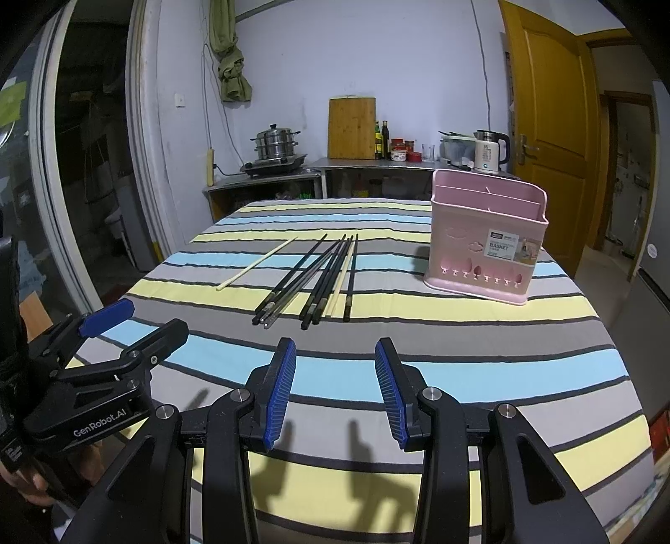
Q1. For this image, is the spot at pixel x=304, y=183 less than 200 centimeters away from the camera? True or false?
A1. true

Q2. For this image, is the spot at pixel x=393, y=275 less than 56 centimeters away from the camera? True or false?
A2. true

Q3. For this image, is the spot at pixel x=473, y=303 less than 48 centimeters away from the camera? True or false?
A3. true

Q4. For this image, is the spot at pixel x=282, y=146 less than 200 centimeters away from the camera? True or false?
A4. true

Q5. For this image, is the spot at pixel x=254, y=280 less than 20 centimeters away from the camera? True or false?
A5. false

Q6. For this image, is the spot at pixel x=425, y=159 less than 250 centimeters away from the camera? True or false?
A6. true

